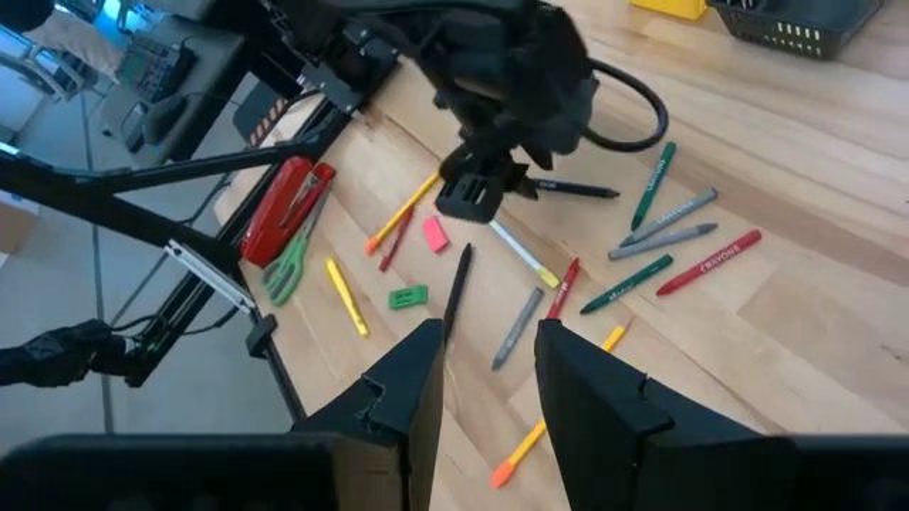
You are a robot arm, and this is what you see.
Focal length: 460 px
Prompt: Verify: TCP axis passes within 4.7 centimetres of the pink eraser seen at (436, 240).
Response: No

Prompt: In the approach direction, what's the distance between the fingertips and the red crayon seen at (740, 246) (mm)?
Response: 241 millimetres

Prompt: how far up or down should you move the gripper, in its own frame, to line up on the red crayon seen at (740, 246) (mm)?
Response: Down 59 millimetres

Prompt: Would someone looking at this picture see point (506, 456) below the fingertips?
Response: Yes

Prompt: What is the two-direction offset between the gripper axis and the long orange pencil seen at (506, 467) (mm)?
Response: Right 36 millimetres, then down 246 millimetres

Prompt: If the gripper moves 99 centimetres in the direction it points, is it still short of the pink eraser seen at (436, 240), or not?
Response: No

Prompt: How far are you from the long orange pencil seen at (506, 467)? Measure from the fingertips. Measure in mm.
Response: 322 millimetres

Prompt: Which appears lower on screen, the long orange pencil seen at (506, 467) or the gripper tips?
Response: The long orange pencil seen at (506, 467)

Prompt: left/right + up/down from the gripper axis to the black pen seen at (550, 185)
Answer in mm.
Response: Right 90 millimetres, then down 38 millimetres

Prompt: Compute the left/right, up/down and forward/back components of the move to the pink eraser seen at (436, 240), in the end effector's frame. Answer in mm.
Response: Left 27 millimetres, then down 109 millimetres, then forward 403 millimetres

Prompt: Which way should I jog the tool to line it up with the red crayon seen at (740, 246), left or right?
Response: Right

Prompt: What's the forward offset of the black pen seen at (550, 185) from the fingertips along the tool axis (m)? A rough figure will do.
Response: 0.37 metres

